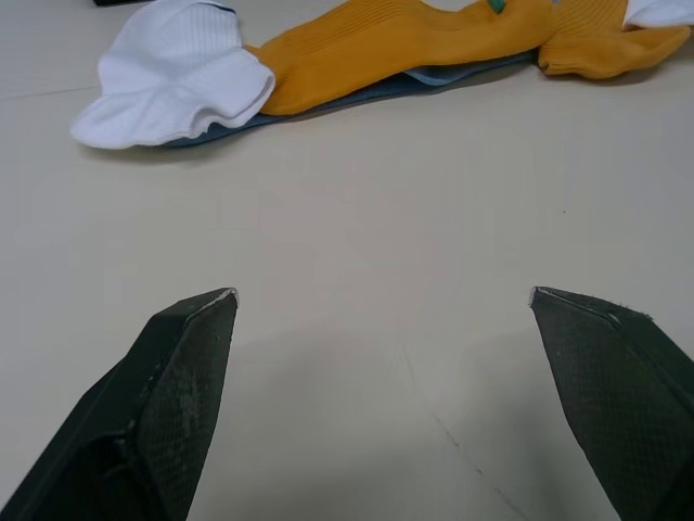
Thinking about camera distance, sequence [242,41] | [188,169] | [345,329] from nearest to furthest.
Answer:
1. [345,329]
2. [188,169]
3. [242,41]

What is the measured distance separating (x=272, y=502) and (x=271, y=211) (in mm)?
111

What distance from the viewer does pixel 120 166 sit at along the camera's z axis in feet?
0.68

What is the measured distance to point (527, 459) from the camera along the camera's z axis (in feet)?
0.33

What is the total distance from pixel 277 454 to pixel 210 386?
0.03m

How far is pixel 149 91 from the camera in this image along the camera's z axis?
223mm

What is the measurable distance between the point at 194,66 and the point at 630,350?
0.867ft

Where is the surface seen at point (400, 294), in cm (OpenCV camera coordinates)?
(1.8, 1.2, 14.1)

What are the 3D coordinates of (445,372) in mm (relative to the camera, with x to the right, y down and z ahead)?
(28, 32, 121)

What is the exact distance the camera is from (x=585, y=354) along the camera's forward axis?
7.9cm

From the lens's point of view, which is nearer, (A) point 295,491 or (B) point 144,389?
(B) point 144,389

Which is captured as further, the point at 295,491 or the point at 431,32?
the point at 431,32

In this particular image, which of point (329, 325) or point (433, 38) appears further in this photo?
point (433, 38)

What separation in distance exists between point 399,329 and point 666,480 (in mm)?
78

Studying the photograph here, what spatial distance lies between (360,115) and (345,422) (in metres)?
0.17

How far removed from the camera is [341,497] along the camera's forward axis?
0.327 ft

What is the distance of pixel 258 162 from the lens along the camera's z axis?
0.20 m

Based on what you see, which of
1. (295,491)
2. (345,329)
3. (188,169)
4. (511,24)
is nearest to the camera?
(295,491)

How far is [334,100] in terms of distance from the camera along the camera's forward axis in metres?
0.24

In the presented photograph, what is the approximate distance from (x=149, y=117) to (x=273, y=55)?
0.09 metres

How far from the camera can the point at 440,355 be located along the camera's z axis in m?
0.12

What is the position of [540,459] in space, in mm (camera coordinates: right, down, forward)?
(46, 48, 101)

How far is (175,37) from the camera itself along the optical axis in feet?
0.99
